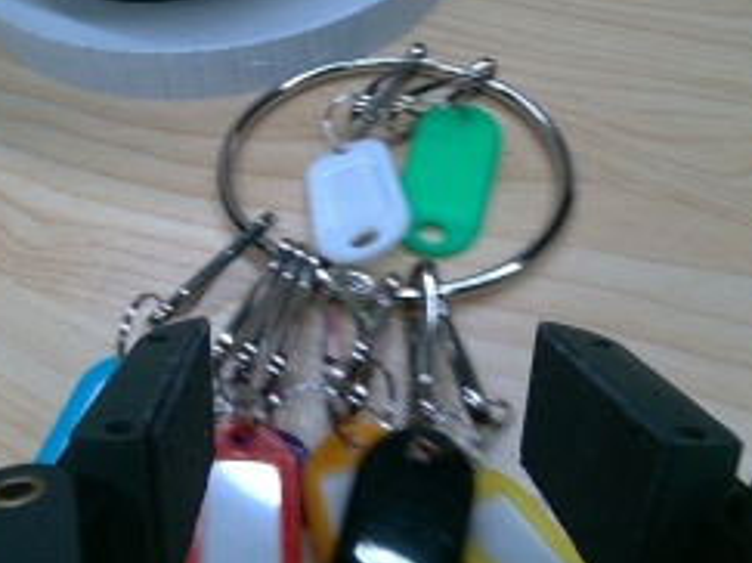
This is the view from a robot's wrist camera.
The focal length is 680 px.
Question: Cutting the print down the middle and keeping only the left piece, would you still have most of the red tag seen at (239,561)?
Answer: yes

Question: Would a student be correct in claiming the camera is closer to the green tag seen at (453,171) than to the black tag seen at (388,549)?
Answer: no

Question: Horizontally in the camera view, the space between the red tag seen at (239,561) and the green tag seen at (453,171) lies on which side of the red tag seen at (239,561), left or right?
Answer: right

